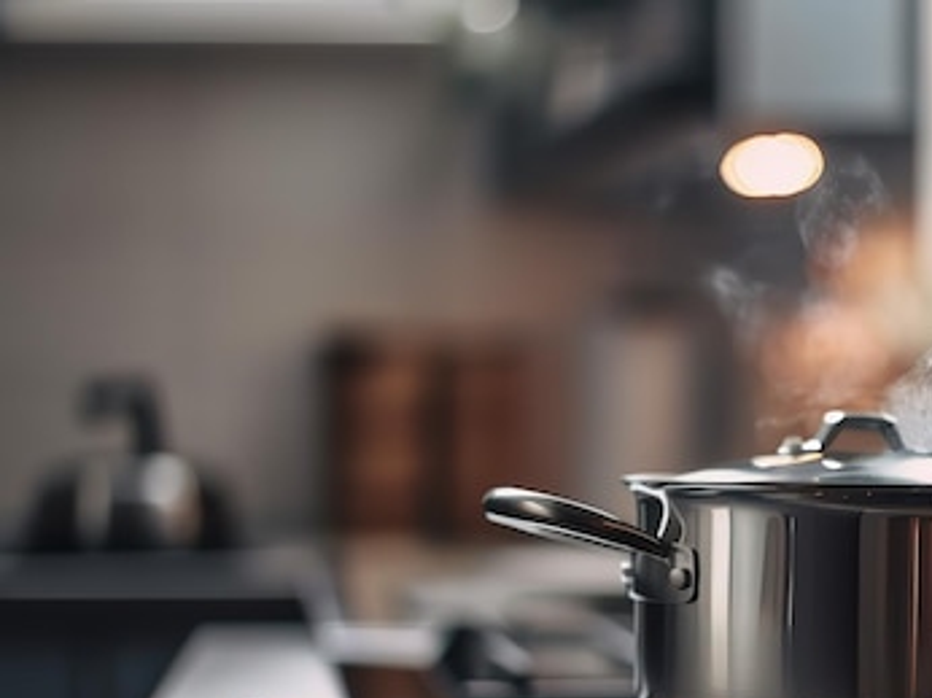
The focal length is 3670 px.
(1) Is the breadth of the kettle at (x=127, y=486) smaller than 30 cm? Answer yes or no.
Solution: yes
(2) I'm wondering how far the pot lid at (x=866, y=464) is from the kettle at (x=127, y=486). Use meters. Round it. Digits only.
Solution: 2.48
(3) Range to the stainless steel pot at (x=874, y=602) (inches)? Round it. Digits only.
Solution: 61
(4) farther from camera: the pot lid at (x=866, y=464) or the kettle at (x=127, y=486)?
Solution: kettle
